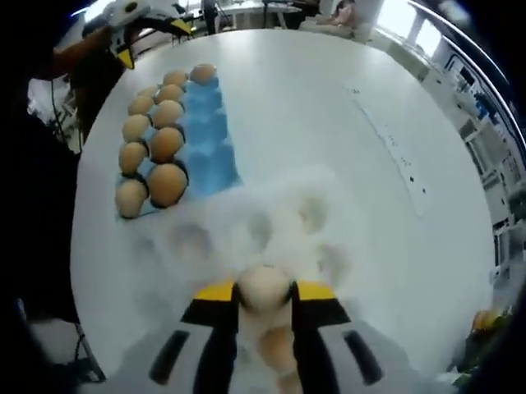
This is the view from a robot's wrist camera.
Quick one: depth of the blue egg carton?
I'd estimate 6.4 in.
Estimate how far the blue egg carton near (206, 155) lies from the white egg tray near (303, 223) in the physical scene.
Roughly 4.4 in in a straight line.
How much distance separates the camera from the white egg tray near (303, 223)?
About 5.5 in from the camera.
